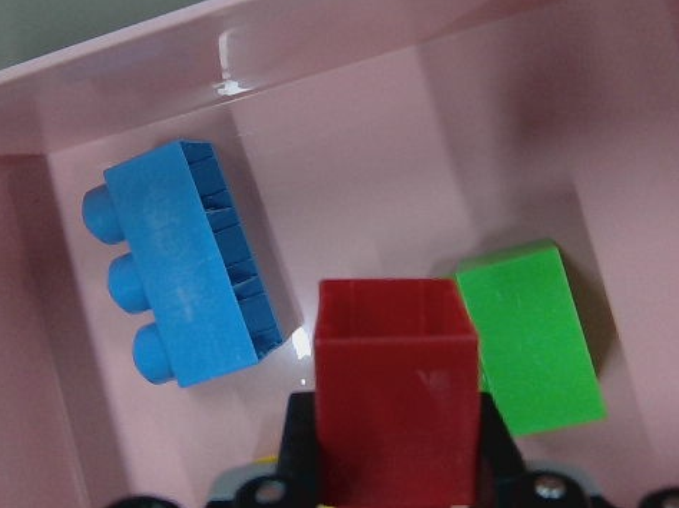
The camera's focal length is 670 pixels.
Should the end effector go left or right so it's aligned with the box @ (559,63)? right
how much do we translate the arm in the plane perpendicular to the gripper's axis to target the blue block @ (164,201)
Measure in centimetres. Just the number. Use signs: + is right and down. (-8.4, -4.2)
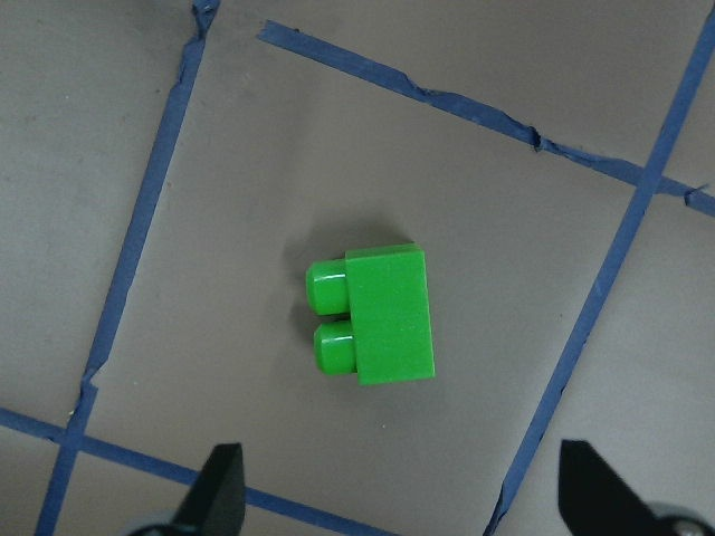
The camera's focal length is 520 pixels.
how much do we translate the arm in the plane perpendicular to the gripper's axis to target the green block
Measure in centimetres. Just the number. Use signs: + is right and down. (-0.4, -4.1)
